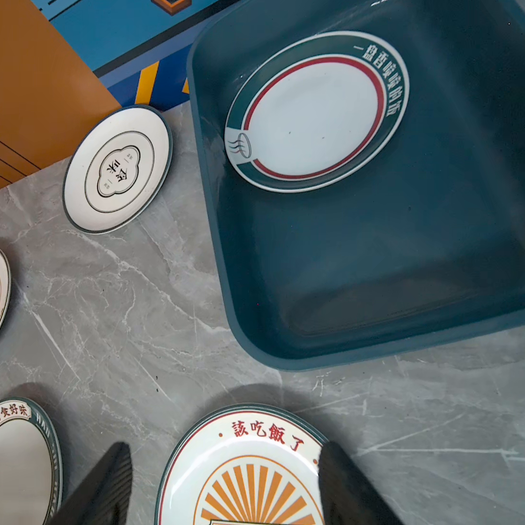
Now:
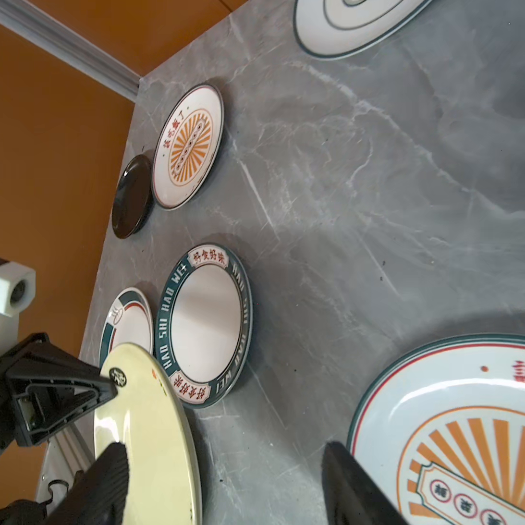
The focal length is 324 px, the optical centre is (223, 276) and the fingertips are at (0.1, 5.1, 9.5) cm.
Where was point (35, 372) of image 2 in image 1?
out of view
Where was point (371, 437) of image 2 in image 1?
[170, 524]
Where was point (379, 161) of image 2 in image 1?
[141, 303]
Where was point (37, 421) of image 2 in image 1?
out of view
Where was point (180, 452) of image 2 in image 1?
out of view
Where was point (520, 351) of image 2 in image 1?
[232, 416]
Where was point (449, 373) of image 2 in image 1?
[204, 446]
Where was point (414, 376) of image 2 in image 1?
[186, 457]
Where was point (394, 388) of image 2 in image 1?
[176, 473]
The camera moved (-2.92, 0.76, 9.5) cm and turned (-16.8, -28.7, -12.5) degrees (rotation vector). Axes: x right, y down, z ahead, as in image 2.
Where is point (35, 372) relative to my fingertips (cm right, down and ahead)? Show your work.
Match in image 1: out of view, so can't triangulate
Estimated depth ≈ 25.4 cm
Right of the camera ≈ -14.8 cm
Down from the camera ≈ 7.0 cm
Offset = (right, down, depth) - fingertips = (-14.8, 7.0, 25.4) - (0.1, 5.1, 9.5) = (-14.9, 1.9, 15.9) cm
If I closed now, would that point be between the fingertips? no
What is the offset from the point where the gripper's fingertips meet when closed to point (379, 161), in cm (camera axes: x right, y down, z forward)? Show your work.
Match in image 1: (141, 303)
Lens distortion: small
Corrected for the turn = (141, 303) rotated by (16.8, 28.7, 12.5) degrees = (314, 205)
Disparity in x = 314 - 379 = -65 px
Pixels from centre = 314 - 223 = 91 px
Depth = (focal length · move right - pixels from centre · move ahead) / disparity = (324 · (-2.92) - 91 · 9.5) / (-65) = (-946.08 - 864.5) / (-65) = -1810.58 / (-65) = 27.9 cm
Right of the camera ≈ 13.4 cm
Down from the camera ≈ -9.2 cm
Offset = (right, down, depth) - fingertips = (13.4, -9.2, 27.9) - (0.1, 5.1, 9.5) = (13.3, -14.3, 18.4) cm
If I closed now, would that point be between the fingertips? no
